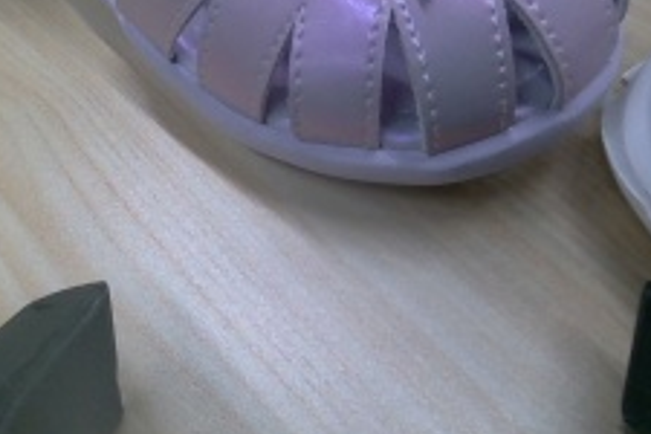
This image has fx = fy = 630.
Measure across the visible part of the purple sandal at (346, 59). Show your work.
True span ~ 9.0 cm
Endpoints: (134, 59), (620, 59)
Span in the image = 620 - 134 = 486 px
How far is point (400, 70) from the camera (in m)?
0.101
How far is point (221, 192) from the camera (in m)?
0.123
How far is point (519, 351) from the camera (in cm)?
10.6
